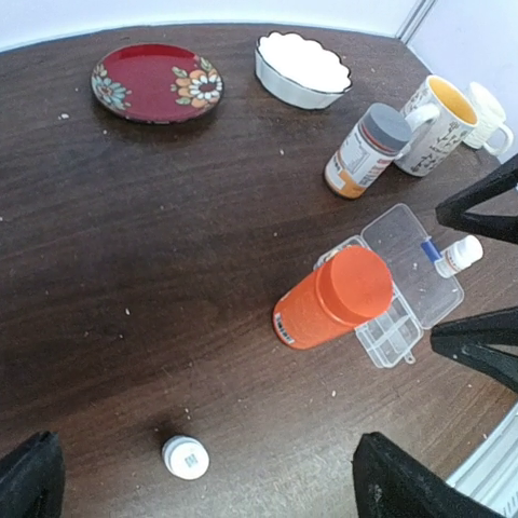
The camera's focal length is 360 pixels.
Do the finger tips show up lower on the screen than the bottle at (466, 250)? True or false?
true
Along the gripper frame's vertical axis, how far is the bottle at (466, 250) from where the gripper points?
down by 3.2 cm
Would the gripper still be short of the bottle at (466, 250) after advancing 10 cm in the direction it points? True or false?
true
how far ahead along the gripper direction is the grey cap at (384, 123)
26.9 cm
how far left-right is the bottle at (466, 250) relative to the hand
right by 28.9 cm
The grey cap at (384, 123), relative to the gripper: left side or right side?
right
